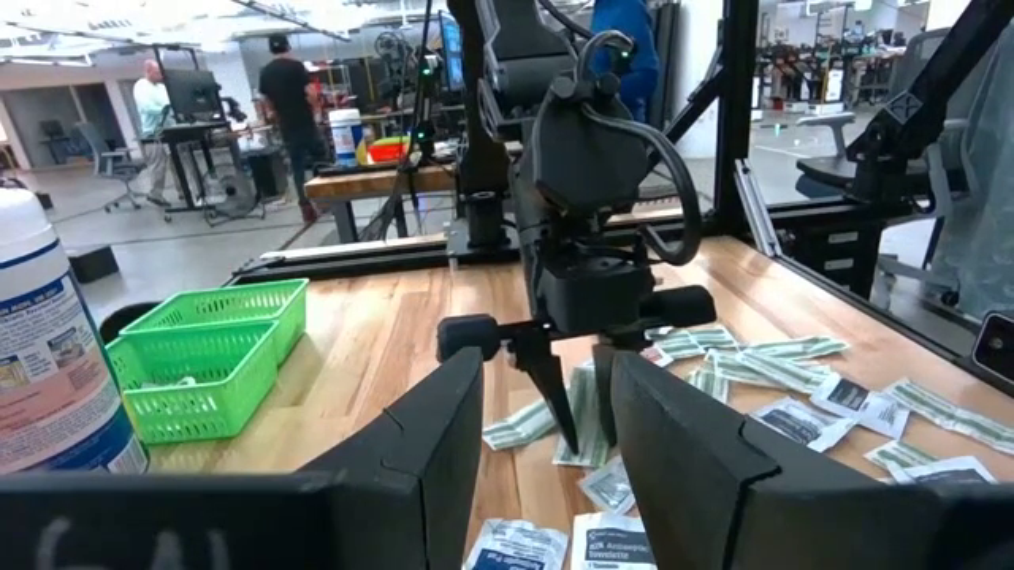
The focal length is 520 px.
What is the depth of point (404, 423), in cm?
7.1
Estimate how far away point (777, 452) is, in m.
0.064
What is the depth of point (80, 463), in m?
0.303
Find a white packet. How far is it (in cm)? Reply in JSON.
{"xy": [515, 545], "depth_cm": 29.2}
